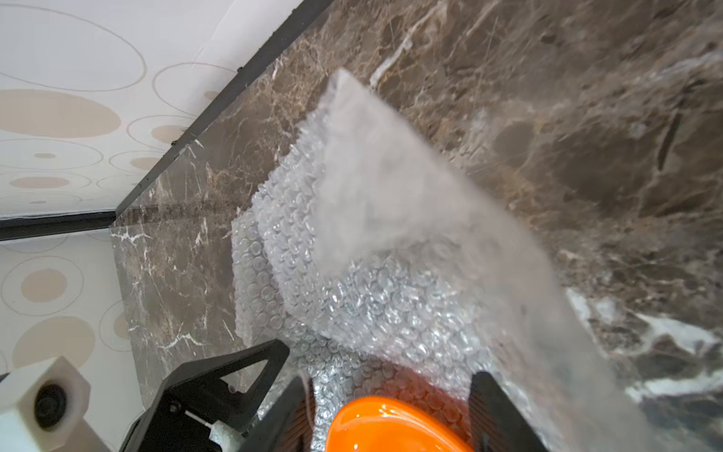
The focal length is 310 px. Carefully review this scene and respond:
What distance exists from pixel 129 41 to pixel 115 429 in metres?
0.740

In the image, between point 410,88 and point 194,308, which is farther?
point 194,308

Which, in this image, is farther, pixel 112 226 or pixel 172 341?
pixel 112 226

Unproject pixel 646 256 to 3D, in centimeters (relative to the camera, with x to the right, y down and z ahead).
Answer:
(9.8, 1.0, 9.9)

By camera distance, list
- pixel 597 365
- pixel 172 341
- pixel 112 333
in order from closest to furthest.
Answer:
pixel 597 365, pixel 172 341, pixel 112 333

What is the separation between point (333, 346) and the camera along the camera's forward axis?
0.225 m

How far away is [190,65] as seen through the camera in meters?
0.295

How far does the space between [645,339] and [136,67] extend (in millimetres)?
386

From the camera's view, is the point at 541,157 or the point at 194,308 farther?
the point at 194,308

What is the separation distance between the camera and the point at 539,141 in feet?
0.385

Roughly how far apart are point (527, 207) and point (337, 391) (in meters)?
0.179

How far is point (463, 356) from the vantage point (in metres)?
0.153

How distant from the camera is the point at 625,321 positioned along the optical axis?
0.349ft

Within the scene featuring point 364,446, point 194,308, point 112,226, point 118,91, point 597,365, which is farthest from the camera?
point 112,226

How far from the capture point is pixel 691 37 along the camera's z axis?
84 mm

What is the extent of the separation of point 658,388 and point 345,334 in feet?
0.523

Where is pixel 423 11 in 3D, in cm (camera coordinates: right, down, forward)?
(3.0, -9.6, 14.4)

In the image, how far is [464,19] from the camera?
131mm

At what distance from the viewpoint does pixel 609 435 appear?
4.53 inches

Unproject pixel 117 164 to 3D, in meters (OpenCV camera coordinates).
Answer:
(-0.347, -0.084, 0.483)

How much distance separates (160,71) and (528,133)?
0.321 m

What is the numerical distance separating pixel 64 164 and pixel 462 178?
1.772ft

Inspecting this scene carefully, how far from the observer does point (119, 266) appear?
0.666 meters
